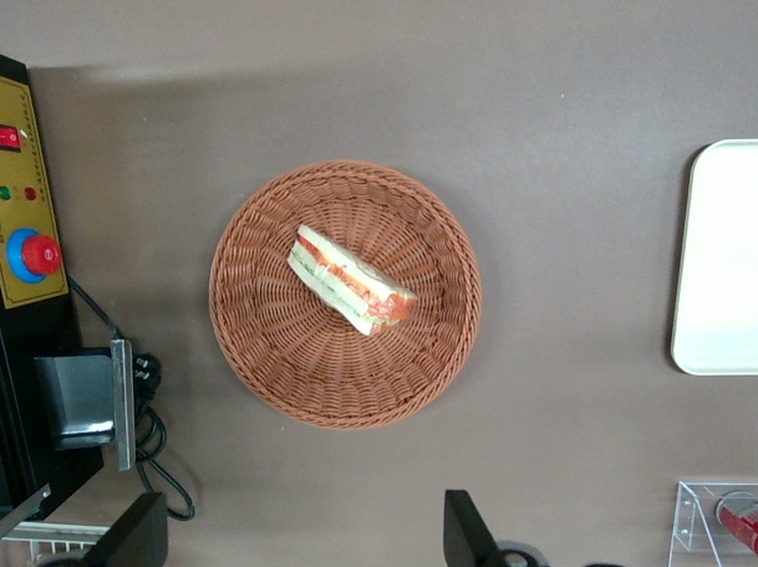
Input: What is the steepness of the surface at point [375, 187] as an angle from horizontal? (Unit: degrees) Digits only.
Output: 61
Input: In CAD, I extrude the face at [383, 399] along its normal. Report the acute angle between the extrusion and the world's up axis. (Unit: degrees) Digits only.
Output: 50
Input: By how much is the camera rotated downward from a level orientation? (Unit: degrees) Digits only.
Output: 81
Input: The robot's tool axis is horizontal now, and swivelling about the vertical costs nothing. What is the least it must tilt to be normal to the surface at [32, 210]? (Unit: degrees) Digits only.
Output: 2
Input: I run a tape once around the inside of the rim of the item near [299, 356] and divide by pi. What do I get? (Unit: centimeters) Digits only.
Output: 27.3
